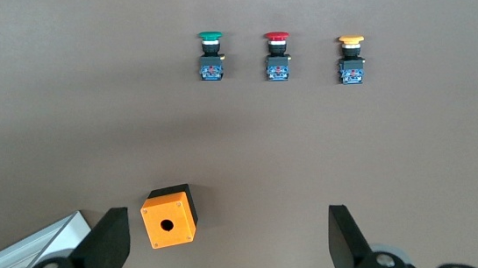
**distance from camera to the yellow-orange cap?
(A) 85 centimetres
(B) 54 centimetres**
B

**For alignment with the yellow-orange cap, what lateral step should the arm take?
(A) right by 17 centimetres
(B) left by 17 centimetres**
A

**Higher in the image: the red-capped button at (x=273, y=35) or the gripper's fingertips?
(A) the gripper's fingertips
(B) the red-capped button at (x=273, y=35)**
B

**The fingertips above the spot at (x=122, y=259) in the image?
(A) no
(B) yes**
B

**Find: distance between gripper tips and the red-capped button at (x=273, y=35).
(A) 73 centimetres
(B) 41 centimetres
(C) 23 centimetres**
B

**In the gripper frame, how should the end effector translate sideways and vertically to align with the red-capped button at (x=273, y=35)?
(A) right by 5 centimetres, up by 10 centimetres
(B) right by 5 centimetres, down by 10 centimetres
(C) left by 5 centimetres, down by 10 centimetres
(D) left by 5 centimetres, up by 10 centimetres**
A

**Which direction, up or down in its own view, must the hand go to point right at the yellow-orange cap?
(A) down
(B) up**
B

